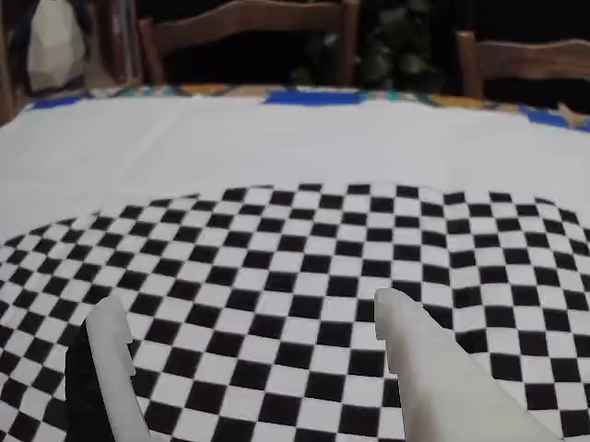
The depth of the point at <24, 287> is 30.3 centimetres.
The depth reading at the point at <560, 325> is 28.4 centimetres.
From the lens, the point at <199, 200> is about 40.4 centimetres away.
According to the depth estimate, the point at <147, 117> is 55.4 centimetres from the camera.
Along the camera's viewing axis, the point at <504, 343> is 27.5 centimetres out.
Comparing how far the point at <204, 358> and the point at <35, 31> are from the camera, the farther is the point at <35, 31>.
